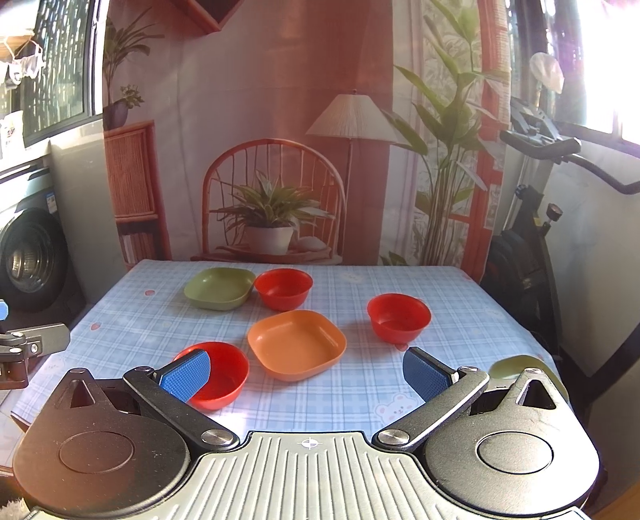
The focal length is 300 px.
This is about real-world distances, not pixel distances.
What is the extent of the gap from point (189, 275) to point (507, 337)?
2.467 ft

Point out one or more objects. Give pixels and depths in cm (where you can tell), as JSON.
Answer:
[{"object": "red bowl", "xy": [214, 374]}, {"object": "exercise bike", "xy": [532, 224], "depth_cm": 74.0}, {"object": "olive-green plate", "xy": [220, 288], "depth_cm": 65.6}, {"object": "worktop", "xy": [360, 392], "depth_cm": 41.5}, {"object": "orange plate", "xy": [297, 344], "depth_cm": 50.2}]

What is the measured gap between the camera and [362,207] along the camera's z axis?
82.1cm

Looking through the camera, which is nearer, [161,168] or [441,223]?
[161,168]

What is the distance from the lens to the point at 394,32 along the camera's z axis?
556 millimetres

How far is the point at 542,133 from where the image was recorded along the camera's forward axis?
0.639 m

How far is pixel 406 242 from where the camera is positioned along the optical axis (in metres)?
0.870

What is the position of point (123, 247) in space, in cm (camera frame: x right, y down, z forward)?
(-61.9, -10.8, 86.7)

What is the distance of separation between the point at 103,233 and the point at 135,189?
66.4cm

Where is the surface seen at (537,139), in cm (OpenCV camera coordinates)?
(67.6, -41.1, 61.0)

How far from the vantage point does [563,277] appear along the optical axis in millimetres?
670

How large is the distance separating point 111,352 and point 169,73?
0.717 m

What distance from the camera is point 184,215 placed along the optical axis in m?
0.826

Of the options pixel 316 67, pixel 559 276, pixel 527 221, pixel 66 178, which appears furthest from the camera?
pixel 66 178

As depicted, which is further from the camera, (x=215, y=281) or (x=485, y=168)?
(x=485, y=168)

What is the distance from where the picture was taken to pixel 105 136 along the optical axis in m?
0.683

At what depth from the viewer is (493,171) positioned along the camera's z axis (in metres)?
0.737

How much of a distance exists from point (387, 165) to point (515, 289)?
580mm
